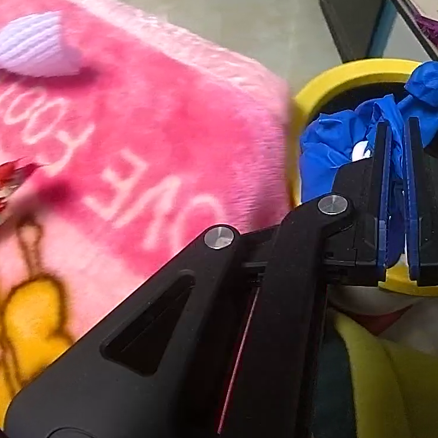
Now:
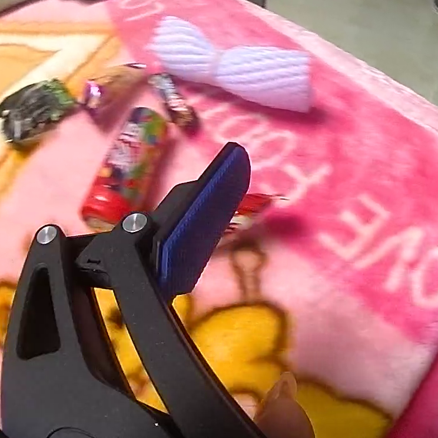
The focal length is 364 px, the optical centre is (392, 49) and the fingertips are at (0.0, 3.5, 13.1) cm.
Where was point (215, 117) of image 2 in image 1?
[5, 100]
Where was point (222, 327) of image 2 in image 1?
[21, 306]
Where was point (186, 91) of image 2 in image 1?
out of view
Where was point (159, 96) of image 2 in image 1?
out of view
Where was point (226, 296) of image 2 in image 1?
[19, 274]
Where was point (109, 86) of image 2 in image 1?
out of view
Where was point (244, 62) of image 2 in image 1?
[10, 37]
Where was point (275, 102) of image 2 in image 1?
[47, 71]
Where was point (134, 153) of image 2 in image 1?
out of view
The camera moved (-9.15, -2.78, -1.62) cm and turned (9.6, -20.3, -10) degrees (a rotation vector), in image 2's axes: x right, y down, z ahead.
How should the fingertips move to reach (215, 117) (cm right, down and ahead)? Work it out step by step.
Match in image 1: (5, 100)
Lens distortion: too large to triangulate
Estimated depth: about 25.2 cm
Right of the camera: about -13.6 cm
Down from the camera: about 5.3 cm
From the fingertips = (right, down, depth) - fingertips = (-13.6, 5.3, 25.2) - (0.0, 3.5, 13.1) = (-13.6, 1.8, 12.1) cm
Would closing now pinch that exact spot? no
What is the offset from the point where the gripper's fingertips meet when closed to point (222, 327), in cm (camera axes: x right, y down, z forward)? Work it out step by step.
Match in image 1: (21, 306)
Lens distortion: too large to triangulate
Estimated depth: about 12.7 cm
Right of the camera: about -8.6 cm
Down from the camera: about 14.0 cm
From the fingertips = (right, down, depth) - fingertips = (-8.6, 14.0, 12.7) - (0.0, 3.5, 13.1) = (-8.6, 10.5, -0.4) cm
Would closing now pinch that exact spot? no
